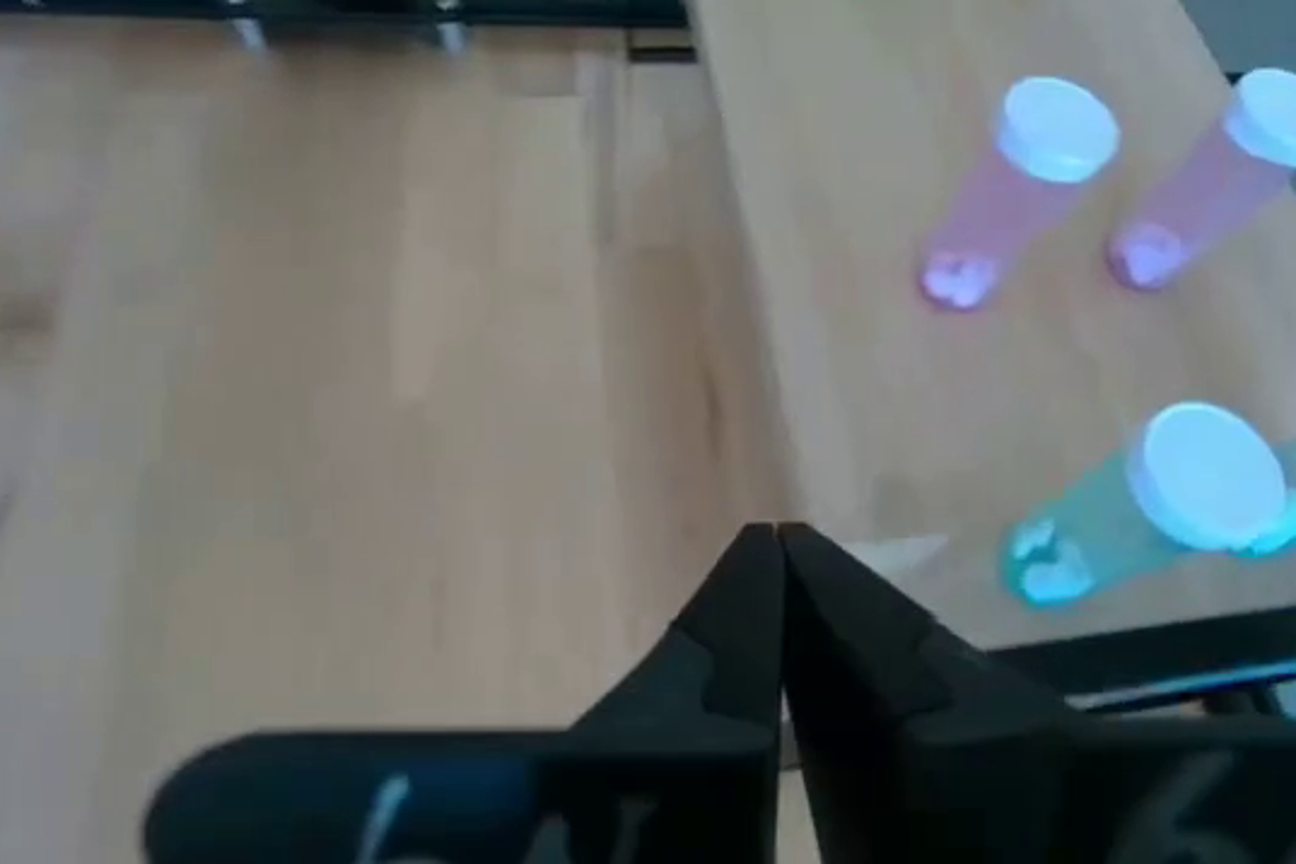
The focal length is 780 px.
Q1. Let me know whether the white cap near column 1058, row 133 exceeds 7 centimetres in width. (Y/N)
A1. N.

